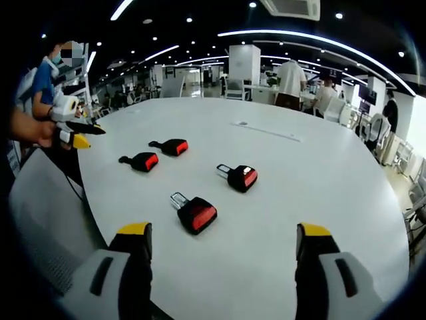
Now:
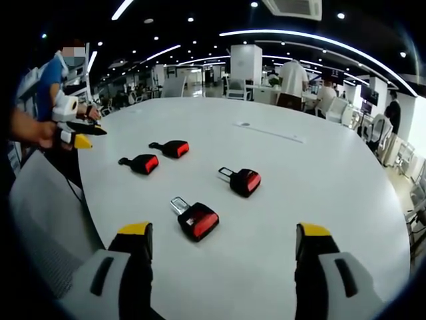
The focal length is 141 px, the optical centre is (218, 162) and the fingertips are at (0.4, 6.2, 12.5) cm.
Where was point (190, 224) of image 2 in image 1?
[189, 217]
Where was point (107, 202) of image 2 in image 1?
[107, 200]
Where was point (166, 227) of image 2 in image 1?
[166, 222]
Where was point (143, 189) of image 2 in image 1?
[143, 186]
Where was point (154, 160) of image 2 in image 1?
[153, 158]
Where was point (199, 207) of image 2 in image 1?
[198, 201]
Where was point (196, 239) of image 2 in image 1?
[195, 232]
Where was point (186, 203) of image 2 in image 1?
[185, 197]
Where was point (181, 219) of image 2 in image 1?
[180, 213]
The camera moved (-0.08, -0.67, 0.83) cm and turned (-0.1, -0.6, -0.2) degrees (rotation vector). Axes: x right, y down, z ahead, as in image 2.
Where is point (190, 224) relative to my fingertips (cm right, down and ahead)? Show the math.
In image 1: (189, 217)
Lens distortion: small
Without the rotation = (189, 217) rotated by (0.1, 0.6, 0.2) degrees = (190, 217)
Shift in y = 217 - 224 = -7 px, too small to triangulate
Depth by eye ≈ 17.7 cm
Right of the camera ≈ -3.8 cm
Down from the camera ≈ 8.4 cm
Offset = (right, down, depth) - fingertips = (-3.8, 8.4, 17.7) - (0.4, 6.2, 12.5) = (-4.2, 2.2, 5.2) cm
Would the fingertips close on that exact spot? no
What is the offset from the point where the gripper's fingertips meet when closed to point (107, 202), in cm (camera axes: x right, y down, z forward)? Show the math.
In image 1: (107, 200)
Lens distortion: too large to triangulate
Depth by eye ≈ 22.9 cm
Right of the camera ≈ -24.3 cm
Down from the camera ≈ 8.7 cm
Offset = (right, down, depth) - fingertips = (-24.3, 8.7, 22.9) - (0.4, 6.2, 12.5) = (-24.7, 2.5, 10.4) cm
Would the fingertips close on that exact spot? no
